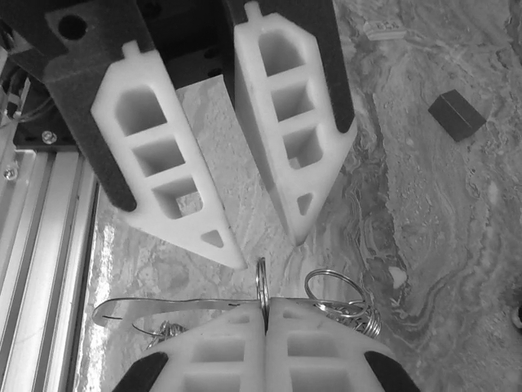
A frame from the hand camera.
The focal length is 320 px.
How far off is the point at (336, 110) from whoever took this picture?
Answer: 3.4 in
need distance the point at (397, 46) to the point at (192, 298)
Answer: 18.6 in
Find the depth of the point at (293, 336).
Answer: 2.8 in
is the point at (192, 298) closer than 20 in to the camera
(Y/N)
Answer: Y
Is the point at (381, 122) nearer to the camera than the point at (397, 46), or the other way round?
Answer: the point at (381, 122)
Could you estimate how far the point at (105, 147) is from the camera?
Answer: 3.0 in
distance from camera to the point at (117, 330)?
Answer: 10.4 in
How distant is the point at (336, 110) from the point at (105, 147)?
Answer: 2.4 in
